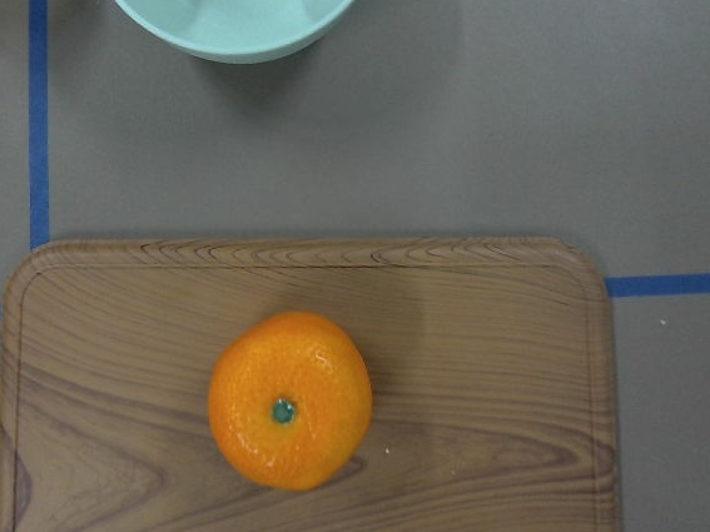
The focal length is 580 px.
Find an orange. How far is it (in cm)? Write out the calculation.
Pixel: (291, 397)
Opposite edges: (229, 462), (351, 341)
Apparent span = √((351 - 229)² + (462 - 341)²) = 172 px
Actual span ≈ 6.9 cm
Depth = focal length × actual span / apparent span = 580 × 6.9 / 172 = 23.3 cm
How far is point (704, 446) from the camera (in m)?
0.29
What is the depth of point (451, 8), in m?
0.31
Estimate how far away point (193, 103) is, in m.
0.31
